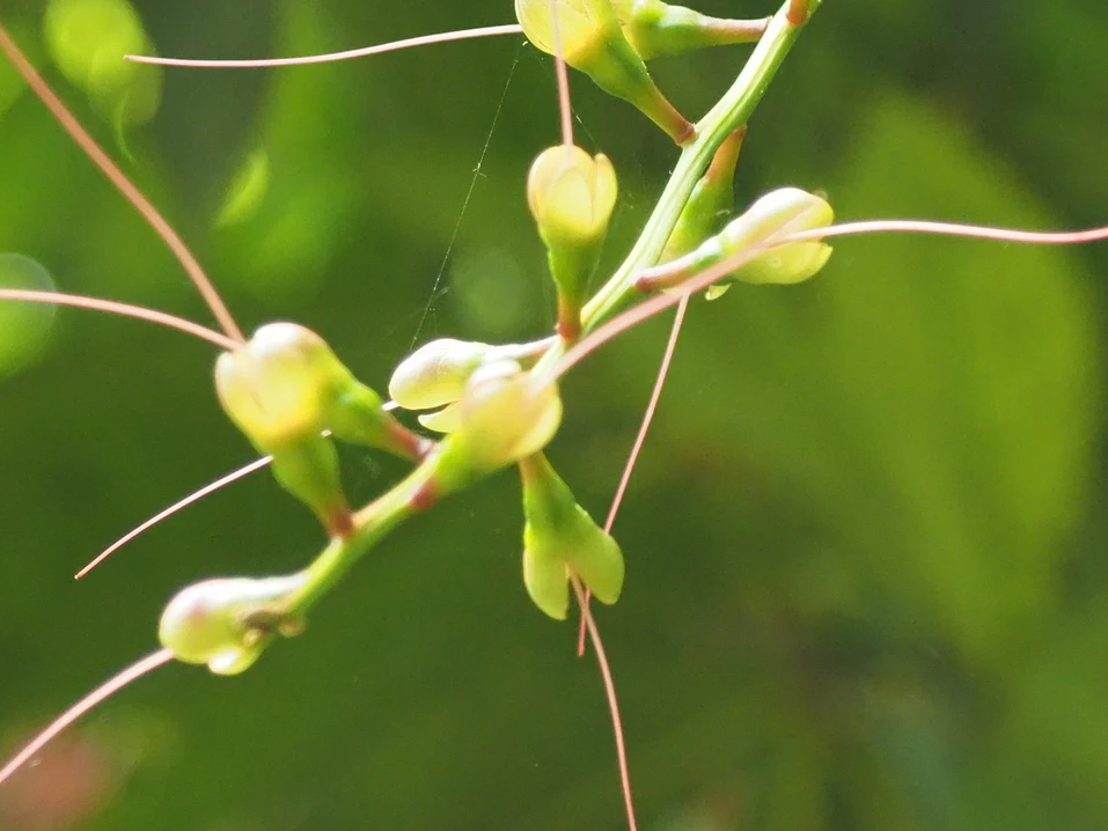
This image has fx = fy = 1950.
what is distance of the curved pink thread at 819,234 to the camera
Give it in centimeters. Use a full sentence. Answer: From the lens, the curved pink thread at 819,234 is about 15.9 centimeters away.
How much distance separates the camera from the surface at 565,212? Give it in centimeters. Use a full sentence. Answer: The z-distance from the camera to the surface at 565,212 is 15.6 centimeters.
Estimate the camera's range to the cluster of buds at 306,414. Give it in centimeters. Use a full sentence. Answer: The cluster of buds at 306,414 appears at a camera distance of 14.1 centimeters.
How far back from the lens is the surface at 554,203? Give it in centimeters. Use a full sentence. Answer: Seen from the camera, the surface at 554,203 lies at a depth of 15.6 centimeters.
